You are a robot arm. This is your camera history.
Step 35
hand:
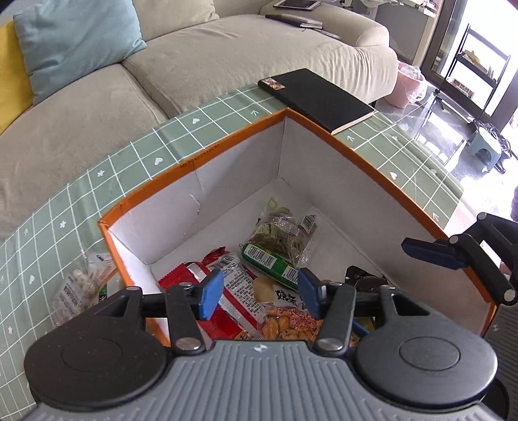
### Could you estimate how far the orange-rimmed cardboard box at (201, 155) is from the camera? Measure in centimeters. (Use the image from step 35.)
19.9 centimetres

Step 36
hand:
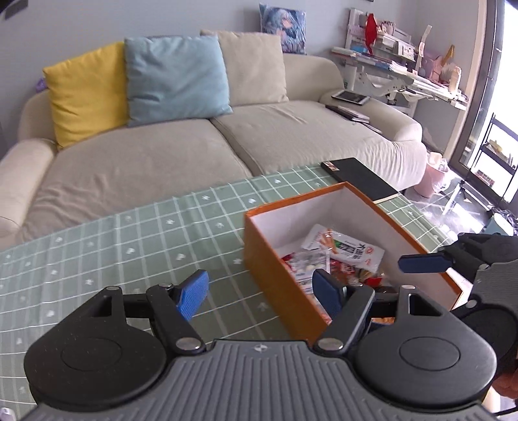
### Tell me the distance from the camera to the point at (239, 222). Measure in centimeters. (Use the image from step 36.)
49.9 centimetres

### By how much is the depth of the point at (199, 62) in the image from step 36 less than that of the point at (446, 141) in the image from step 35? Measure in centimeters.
35.3 centimetres

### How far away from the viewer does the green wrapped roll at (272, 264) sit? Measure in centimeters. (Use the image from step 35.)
24.3 centimetres

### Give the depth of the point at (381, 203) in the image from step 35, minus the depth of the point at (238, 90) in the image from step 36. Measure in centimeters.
-79.2 centimetres

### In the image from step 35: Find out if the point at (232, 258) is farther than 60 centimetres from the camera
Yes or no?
No

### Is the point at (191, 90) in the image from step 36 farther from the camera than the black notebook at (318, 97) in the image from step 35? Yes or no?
Yes

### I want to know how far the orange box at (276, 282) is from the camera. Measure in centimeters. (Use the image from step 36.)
31.5 centimetres

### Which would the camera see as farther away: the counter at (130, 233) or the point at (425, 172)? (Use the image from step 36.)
The point at (425, 172)

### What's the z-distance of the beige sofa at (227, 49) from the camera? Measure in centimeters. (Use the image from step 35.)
55.2 centimetres

